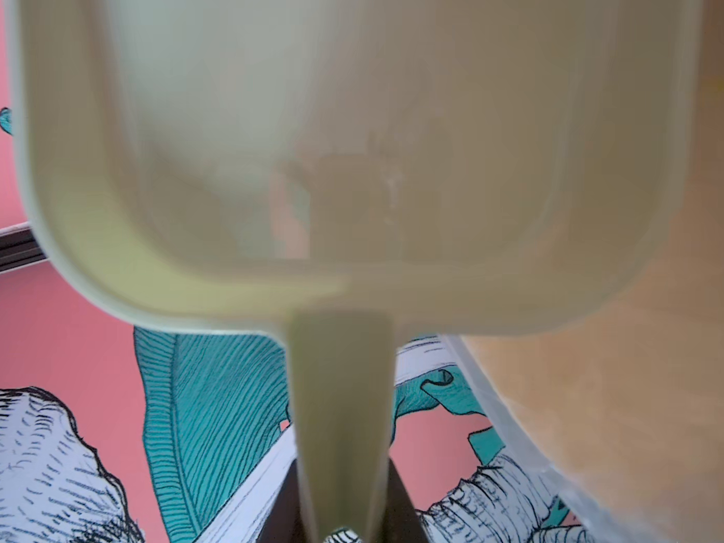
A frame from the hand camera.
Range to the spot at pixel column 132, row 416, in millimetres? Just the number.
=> 393
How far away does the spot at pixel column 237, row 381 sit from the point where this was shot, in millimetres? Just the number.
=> 420
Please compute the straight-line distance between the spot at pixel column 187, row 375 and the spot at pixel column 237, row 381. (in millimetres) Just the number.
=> 63
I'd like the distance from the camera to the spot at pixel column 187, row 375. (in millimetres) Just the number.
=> 416
